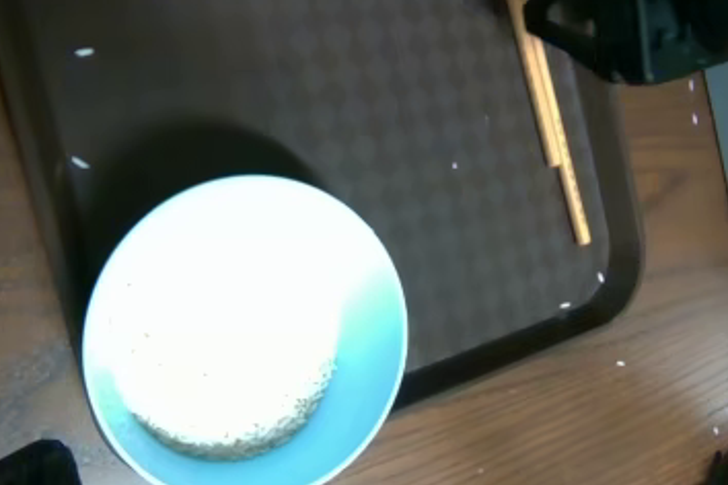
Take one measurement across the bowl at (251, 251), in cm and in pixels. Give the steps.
Actual size: about 11.8 cm
Edges: (83, 342), (406, 342)
Size in the image = 406 - 83 = 323 px
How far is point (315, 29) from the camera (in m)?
0.309
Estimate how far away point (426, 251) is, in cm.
33.2
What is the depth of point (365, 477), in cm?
31.4
